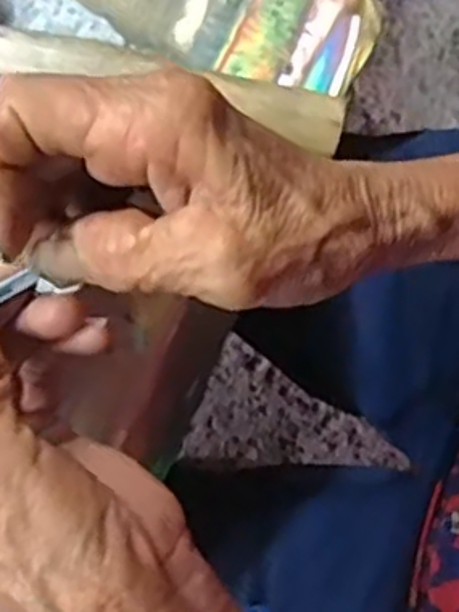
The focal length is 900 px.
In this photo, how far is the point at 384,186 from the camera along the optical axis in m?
0.256

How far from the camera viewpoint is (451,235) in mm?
272

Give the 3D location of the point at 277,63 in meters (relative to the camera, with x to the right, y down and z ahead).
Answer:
(0.023, -0.114, 0.422)

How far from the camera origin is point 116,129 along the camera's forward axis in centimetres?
22.2

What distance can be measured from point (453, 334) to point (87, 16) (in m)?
0.218

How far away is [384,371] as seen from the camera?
1.500 ft

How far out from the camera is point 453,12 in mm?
991

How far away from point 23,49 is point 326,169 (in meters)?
0.133

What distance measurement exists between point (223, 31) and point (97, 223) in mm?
205

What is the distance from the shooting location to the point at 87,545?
22.6cm

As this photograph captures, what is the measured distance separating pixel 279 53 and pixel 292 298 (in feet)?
0.706

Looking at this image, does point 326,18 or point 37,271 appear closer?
point 37,271

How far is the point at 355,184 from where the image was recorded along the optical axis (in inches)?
9.78

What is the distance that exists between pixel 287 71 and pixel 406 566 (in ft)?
0.764

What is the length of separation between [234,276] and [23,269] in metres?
0.067

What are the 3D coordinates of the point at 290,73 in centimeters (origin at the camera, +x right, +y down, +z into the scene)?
(2.9, -11.0, 42.4)

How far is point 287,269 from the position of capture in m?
0.232

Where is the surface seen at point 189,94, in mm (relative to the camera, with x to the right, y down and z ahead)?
(-10, -52, 221)

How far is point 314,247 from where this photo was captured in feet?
0.773
